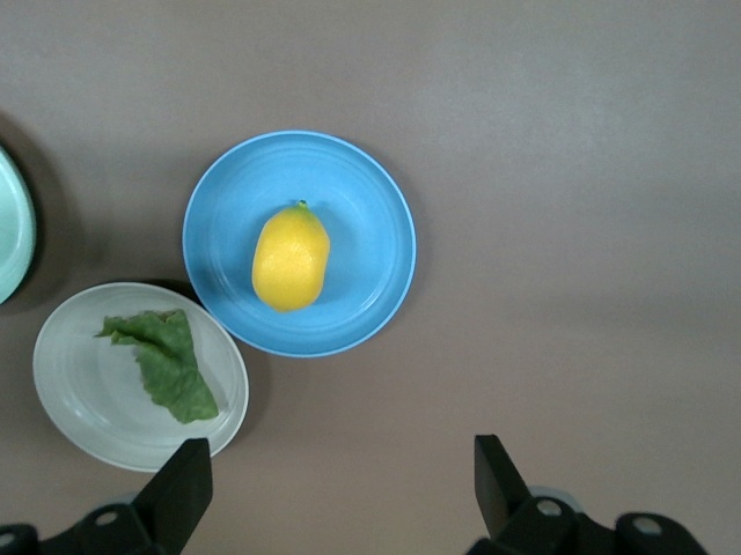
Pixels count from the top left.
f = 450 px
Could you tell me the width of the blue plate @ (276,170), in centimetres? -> About 19.6cm
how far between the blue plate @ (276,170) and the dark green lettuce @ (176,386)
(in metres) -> About 0.223m
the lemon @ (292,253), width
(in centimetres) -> About 5.5cm
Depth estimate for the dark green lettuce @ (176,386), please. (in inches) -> About 16.5in
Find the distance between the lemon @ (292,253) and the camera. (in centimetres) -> About 34.4cm
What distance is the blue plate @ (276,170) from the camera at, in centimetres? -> About 38.0cm
